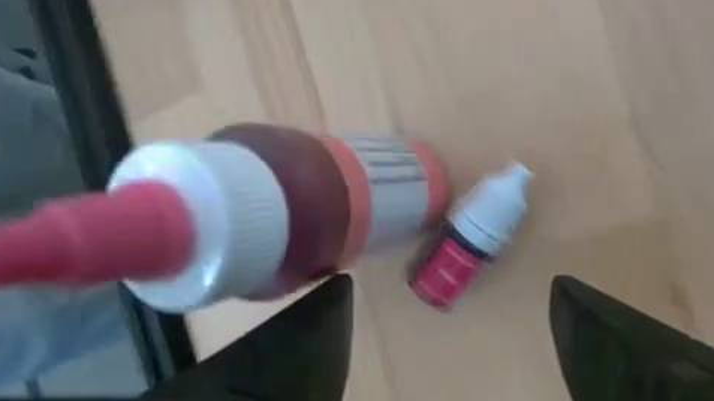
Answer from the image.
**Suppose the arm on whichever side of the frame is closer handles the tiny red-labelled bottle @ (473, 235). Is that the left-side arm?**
no

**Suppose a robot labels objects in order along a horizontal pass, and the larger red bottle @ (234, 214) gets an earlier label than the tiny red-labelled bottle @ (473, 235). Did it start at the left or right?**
left

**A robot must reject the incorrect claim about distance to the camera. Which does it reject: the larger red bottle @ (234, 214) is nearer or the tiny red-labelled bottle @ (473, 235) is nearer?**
the tiny red-labelled bottle is nearer

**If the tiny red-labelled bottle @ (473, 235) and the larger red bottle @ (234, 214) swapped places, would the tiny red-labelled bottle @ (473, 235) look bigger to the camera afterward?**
yes

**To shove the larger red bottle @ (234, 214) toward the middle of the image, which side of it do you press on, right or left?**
left

